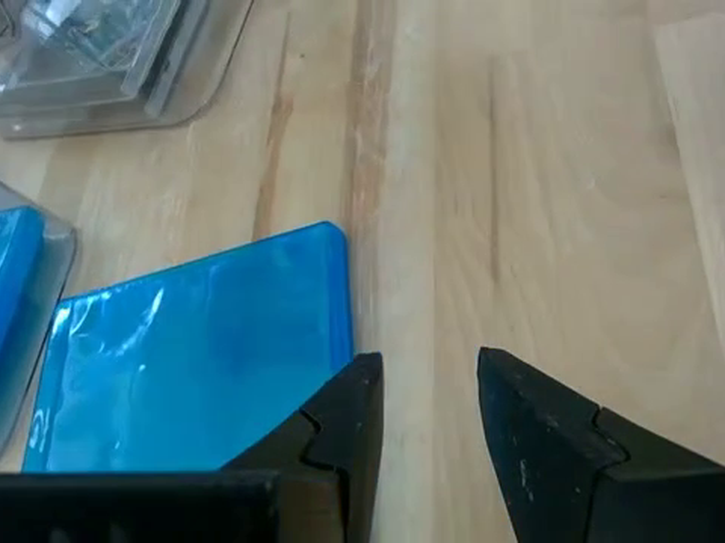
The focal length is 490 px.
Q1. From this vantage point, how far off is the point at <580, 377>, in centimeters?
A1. 16.7 centimeters

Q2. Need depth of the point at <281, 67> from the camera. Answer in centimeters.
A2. 29.5 centimeters

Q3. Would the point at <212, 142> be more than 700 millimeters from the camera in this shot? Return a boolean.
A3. false

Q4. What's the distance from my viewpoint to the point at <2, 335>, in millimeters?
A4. 281 millimeters

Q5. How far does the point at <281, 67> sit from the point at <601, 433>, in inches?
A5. 11.2 inches

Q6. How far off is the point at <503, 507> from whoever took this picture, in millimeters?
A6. 162 millimeters

